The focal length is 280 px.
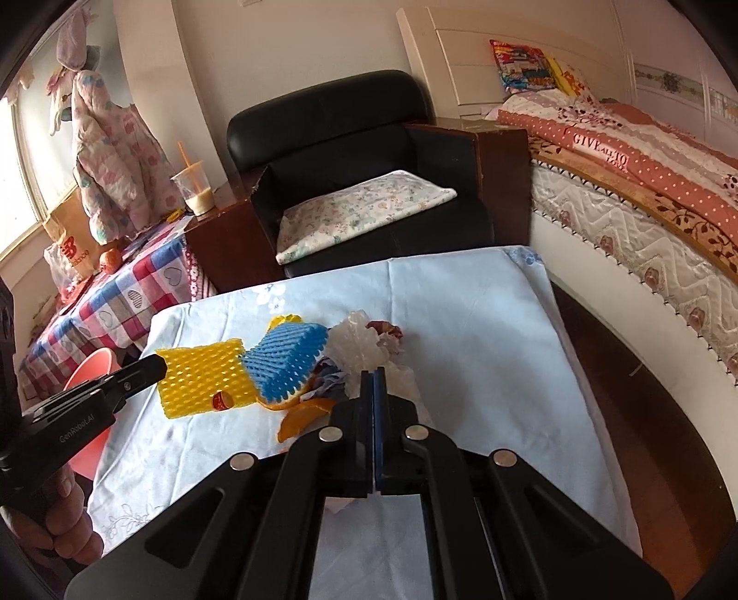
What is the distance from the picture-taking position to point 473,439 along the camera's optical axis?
168mm

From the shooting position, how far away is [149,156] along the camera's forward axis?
744mm

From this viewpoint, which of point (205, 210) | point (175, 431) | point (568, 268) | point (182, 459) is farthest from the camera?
point (568, 268)

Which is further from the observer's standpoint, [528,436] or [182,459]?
[182,459]

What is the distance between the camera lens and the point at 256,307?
0.330 meters

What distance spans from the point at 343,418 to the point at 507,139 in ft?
2.558

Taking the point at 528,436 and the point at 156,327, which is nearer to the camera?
the point at 528,436

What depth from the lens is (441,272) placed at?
0.287m

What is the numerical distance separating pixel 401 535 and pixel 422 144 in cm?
104.6

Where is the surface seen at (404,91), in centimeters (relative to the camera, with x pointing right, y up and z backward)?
(14.2, 87.1, -91.8)

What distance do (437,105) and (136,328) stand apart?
1.406 metres

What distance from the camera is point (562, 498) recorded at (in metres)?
0.046

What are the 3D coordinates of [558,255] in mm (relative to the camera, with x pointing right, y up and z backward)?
(575, 150, -719)

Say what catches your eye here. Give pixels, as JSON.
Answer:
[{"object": "yellow foam net", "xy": [203, 379]}]

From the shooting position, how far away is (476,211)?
2.244 ft

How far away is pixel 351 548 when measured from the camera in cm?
12.9

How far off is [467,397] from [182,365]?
8.47 inches

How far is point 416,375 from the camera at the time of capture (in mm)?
220
